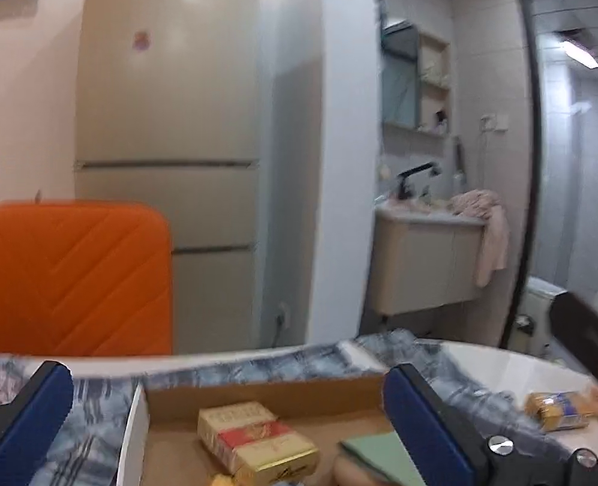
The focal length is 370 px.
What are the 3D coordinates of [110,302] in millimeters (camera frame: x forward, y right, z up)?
(424, -240, -76)

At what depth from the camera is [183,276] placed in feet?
3.327

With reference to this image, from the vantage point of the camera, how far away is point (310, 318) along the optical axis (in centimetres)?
133.4

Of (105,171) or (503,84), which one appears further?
(503,84)

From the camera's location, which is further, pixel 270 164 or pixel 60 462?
pixel 270 164

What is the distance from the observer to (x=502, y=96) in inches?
68.68

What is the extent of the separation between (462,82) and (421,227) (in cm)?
118.9

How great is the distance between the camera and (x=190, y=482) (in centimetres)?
22.0

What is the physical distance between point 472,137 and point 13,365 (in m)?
2.295

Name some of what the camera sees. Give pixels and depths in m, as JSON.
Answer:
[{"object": "cardboard box", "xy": [131, 464], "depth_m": 0.197}]

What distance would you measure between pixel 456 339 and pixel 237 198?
5.633ft

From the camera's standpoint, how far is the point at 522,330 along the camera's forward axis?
197.6cm

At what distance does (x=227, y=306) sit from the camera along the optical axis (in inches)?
43.02

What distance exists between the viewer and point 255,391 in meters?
0.300

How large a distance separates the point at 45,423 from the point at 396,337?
18.48 inches

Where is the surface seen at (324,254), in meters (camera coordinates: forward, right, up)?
(1.297, 0.089, -0.038)

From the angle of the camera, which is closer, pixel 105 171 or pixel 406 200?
pixel 105 171

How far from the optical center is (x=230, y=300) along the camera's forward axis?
1.094 m
